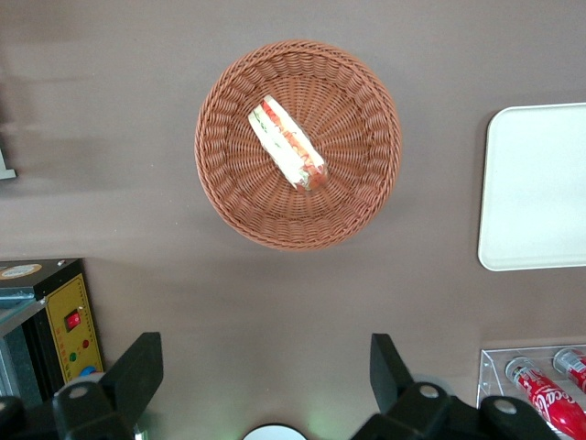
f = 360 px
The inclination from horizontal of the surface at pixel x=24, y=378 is 17 degrees.
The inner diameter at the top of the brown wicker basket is 0.275 m.
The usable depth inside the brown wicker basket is 0.046 m.
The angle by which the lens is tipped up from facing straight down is 14 degrees.
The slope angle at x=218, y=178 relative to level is 62 degrees.
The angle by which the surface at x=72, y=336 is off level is 89 degrees.
